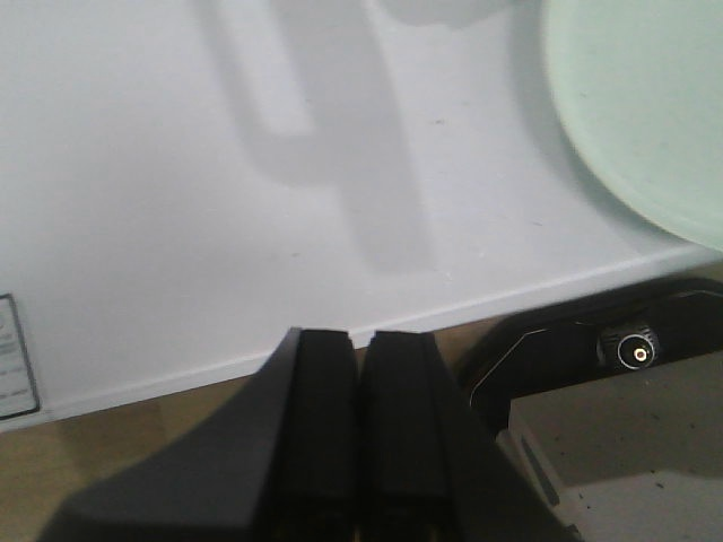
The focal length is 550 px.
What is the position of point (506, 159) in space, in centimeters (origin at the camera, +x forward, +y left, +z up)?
(27.8, -7.2, 4.3)

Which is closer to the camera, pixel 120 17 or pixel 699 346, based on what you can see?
pixel 120 17

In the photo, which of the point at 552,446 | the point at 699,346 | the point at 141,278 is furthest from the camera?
the point at 699,346

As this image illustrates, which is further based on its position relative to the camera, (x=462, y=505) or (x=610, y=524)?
(x=610, y=524)

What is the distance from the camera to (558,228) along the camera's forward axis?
27.4 centimetres

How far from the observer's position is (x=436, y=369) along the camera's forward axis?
9.9 centimetres

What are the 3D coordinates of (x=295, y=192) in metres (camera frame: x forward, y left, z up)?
(0.298, 0.036, 0.029)

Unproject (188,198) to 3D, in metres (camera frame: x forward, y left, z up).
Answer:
(0.307, 0.096, 0.026)

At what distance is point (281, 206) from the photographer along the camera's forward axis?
29.9 cm

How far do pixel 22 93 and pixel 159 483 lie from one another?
32.9 centimetres

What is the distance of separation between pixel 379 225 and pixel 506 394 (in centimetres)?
74.9

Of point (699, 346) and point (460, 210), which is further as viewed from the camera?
point (699, 346)

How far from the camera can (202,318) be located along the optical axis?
30.5 cm

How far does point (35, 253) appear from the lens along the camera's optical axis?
0.32m

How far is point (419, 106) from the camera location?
11.28 inches

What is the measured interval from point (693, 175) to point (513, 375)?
0.74 metres

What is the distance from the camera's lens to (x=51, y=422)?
0.32 meters

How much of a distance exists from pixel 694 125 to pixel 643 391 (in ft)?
2.13

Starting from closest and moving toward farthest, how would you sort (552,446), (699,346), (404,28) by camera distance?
(404,28) < (552,446) < (699,346)

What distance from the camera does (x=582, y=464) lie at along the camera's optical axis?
0.67 metres

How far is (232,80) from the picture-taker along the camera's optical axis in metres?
0.30

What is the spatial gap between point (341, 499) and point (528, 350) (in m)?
0.94

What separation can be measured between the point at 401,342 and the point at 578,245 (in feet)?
0.63
